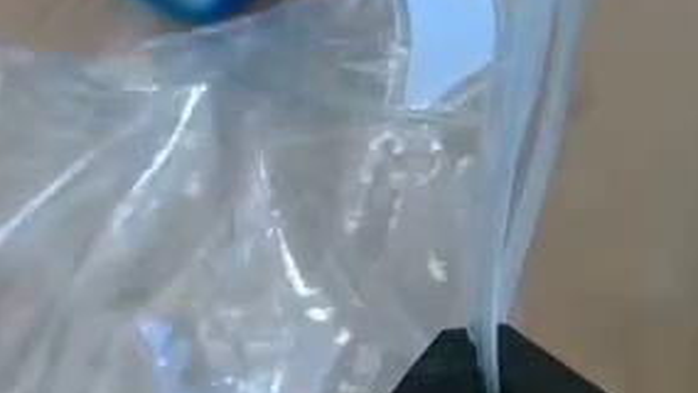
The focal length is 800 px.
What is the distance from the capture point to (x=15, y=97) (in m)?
0.219

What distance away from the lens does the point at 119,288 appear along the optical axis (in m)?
0.202

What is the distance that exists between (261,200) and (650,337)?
0.115 metres

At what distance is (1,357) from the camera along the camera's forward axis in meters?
0.190

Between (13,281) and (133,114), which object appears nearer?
(13,281)

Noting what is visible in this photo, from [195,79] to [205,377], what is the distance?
85 millimetres

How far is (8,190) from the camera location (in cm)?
20.8

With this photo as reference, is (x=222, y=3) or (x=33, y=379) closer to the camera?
(x=33, y=379)

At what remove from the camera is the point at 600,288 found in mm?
224

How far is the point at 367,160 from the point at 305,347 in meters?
0.057

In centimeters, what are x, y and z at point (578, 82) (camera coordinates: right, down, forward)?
(7.4, -3.7, 25.5)

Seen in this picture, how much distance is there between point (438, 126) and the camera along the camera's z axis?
0.763ft

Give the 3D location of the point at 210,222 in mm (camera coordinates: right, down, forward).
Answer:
(-36, 7, 213)

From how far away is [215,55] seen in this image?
9.24 inches

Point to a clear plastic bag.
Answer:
[217, 244]

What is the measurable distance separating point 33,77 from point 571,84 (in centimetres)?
16.0

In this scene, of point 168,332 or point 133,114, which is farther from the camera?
point 133,114

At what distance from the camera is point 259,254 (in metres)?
0.210
